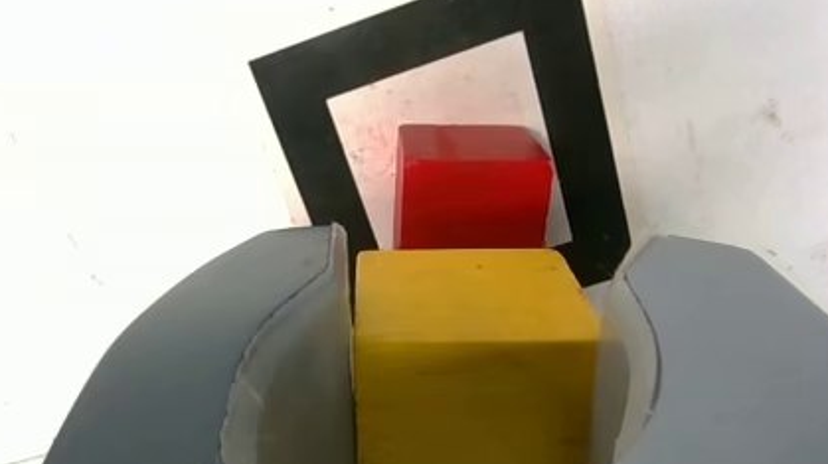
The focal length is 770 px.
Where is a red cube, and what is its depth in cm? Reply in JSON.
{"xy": [473, 184], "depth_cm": 20.5}
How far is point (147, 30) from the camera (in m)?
0.226
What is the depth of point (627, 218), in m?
0.250
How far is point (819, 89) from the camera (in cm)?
23.1
